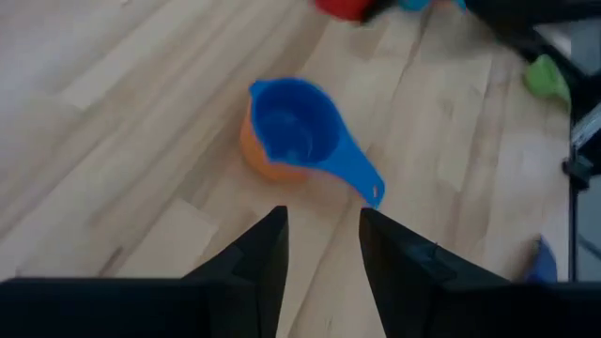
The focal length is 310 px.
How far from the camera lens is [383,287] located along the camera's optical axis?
0.281ft

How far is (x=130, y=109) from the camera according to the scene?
25.4 centimetres

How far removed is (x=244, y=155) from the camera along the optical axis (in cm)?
27.8

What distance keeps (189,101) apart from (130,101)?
0.154 ft

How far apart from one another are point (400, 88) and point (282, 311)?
11.95 inches

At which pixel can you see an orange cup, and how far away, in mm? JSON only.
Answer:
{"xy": [261, 162], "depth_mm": 263}

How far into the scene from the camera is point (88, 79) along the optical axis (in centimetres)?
24.9

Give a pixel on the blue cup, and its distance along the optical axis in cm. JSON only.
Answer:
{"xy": [296, 127], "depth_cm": 27.6}

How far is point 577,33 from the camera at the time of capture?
68.7cm

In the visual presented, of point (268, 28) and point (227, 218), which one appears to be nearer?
point (227, 218)

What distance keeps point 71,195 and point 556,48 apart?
0.79 metres

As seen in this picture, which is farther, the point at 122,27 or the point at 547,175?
the point at 547,175

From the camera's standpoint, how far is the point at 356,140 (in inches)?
13.32

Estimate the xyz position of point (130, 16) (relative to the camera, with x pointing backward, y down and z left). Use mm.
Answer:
(-281, -146, 160)

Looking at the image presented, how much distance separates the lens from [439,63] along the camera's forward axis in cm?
44.8

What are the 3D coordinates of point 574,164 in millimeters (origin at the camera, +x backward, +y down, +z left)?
(-491, -12, -444)

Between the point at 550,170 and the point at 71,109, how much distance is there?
62.1 centimetres

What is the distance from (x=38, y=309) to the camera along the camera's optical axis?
0.116 feet

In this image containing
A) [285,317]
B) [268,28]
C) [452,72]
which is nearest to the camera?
[285,317]
